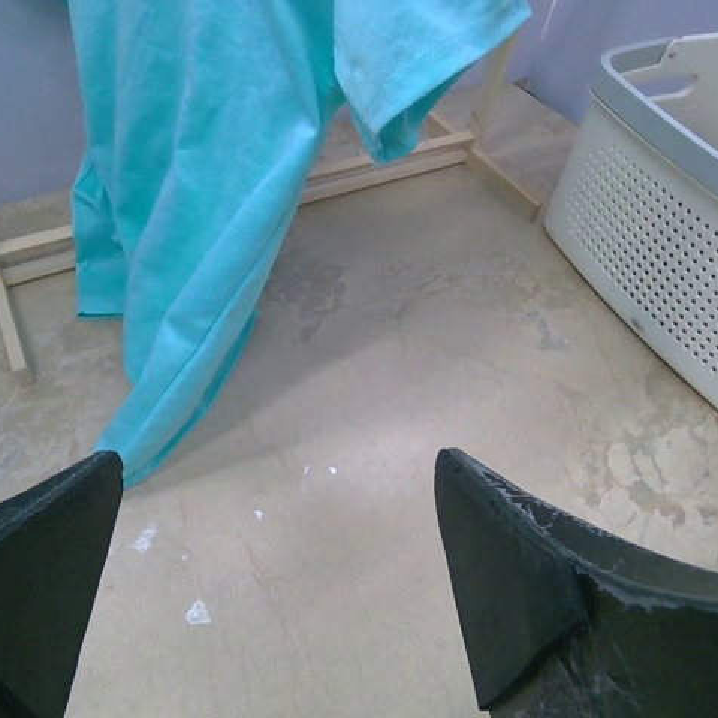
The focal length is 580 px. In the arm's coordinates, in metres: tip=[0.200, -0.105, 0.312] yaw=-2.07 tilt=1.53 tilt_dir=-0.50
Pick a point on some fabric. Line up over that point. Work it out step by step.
Fabric: pixel (214, 97)
Going straight down, the gripper lands at: (265, 694)
Offset right in the picture ≈ -0.049 m
Offset up in the picture ≈ 0.295 m
Picture right, in the arm's axes = (cos(yaw), sin(yaw)) = (cos(-2.07), sin(-2.07)) = (-0.479, -0.878)
Picture up, in the arm's axes = (-sin(yaw), cos(yaw)) = (0.878, -0.479)
Move = offset right × picture right + offset up × picture up = -0.049 × (-0.479, -0.878) + 0.295 × (0.878, -0.479) = (0.282, -0.098) m
New position = tip + move = (0.200, -0.105) + (0.282, -0.098) = (0.482, -0.203) m
Distance to move = √(0.282² + (-0.098)²) = 0.299 m
Lined up to begin with (within 0.02 m)? 0.299 ≥ 0.02, so no
